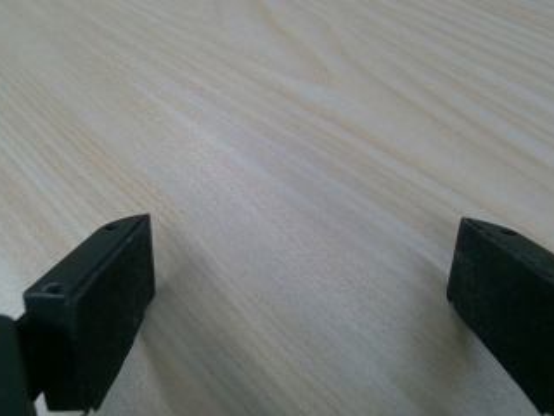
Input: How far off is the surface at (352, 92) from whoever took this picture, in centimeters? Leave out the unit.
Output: 14.2
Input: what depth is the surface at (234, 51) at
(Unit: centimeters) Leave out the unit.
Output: 15.0
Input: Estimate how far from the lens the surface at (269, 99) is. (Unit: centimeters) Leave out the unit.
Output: 13.9
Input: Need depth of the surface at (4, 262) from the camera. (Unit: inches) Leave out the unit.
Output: 4.2
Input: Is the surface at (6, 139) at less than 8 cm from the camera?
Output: no
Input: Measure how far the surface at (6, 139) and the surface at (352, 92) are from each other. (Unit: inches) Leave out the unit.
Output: 4.9
